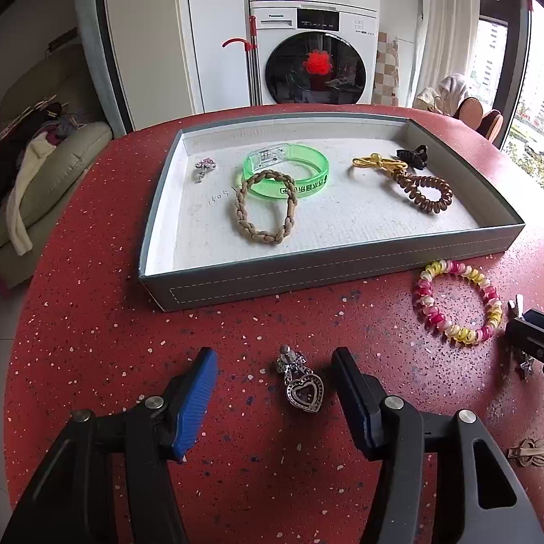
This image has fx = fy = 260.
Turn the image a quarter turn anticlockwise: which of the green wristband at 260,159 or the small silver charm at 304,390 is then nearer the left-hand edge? The green wristband
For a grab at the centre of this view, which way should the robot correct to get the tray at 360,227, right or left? Right
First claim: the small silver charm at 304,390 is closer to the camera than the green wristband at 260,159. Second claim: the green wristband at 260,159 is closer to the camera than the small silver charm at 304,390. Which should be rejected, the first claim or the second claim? The second claim
